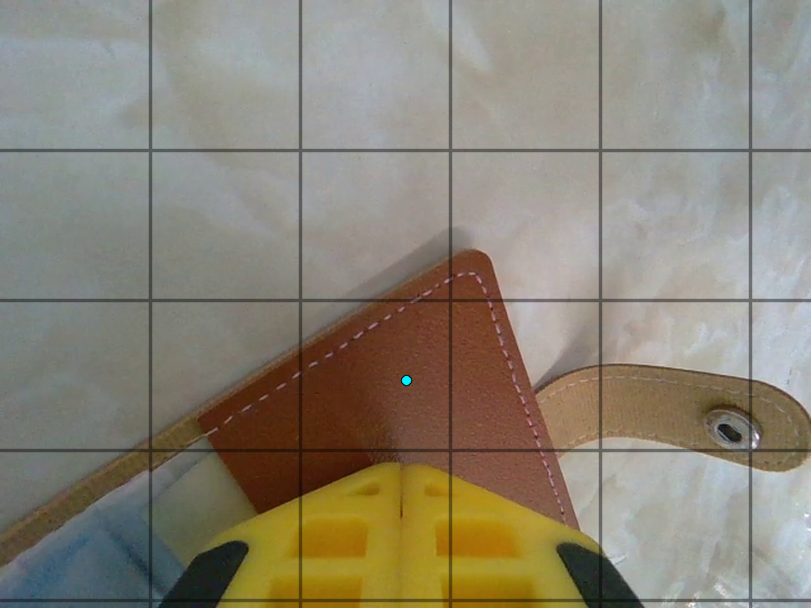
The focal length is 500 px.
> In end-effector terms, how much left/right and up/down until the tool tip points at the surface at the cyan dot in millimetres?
Approximately 1 millimeter right and 20 millimeters up.
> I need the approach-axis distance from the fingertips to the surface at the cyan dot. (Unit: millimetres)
7 millimeters more.
